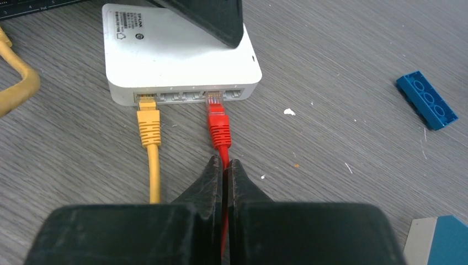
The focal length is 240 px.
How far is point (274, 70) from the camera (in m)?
0.21
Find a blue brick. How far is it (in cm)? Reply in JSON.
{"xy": [423, 96], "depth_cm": 24.4}
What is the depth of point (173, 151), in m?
0.15
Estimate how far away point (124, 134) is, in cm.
14.9
